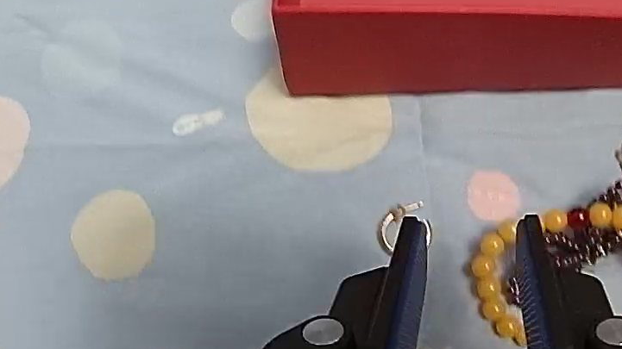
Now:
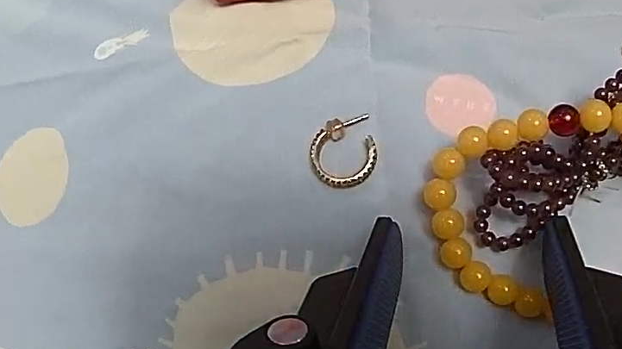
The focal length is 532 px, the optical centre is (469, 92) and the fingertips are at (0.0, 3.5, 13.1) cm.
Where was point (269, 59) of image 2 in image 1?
[341, 151]
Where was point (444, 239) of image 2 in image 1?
[485, 298]
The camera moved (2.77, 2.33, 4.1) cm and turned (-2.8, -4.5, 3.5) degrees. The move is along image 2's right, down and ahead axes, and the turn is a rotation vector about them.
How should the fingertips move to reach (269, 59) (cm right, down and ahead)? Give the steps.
In image 1: (341, 151)
Lens distortion: small
Corrected for the turn = (341, 151) rotated by (2.8, 4.5, -3.5) degrees = (388, 130)
Parallax in x = 388 - 269 = 119 px
Pixels from centre = 388 - 469 = -81 px
Depth = (focal length * move right - pixels from centre * move ahead) / parallax = (532 * 2.77 - (-81) * 4.1) / 119 = (1473.64 - (-332.1)) / 119 = 1805.74 / 119 = 15.2 cm
Right of the camera ~ -6.0 cm
Down from the camera ~ -1.0 cm
Offset = (right, down, depth) - fingertips = (-6.0, -1.0, 15.2) - (0.0, 3.5, 13.1) = (-6.0, -4.5, 2.1) cm
If I closed now, would that point be between the fingertips? no
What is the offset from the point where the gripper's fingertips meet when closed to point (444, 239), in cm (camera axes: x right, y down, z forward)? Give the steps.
In image 1: (485, 298)
Lens distortion: small
Corrected for the turn = (485, 298) rotated by (2.8, 4.5, -3.5) degrees = (538, 267)
Parallax in x = 538 - 444 = 94 px
Pixels from centre = 538 - 469 = 69 px
Depth = (focal length * move right - pixels from centre * move ahead) / parallax = (532 * 2.77 - 69 * 4.1) / 94 = (1473.64 - 282.9) / 94 = 1190.74 / 94 = 12.7 cm
Right of the camera = (x - centre x) * depth / focal length = (444 - 469) * 12.7 / 532 = -0.6 cm
Down from the camera = (y - centre y) * depth / focal length = (239 - 92) * 12.7 / 532 = 3.5 cm
Offset = (right, down, depth) - fingertips = (-0.6, 3.5, 12.7) - (0.0, 3.5, 13.1) = (-0.6, 0.0, -0.4) cm
If I closed now, would that point be between the fingertips? yes
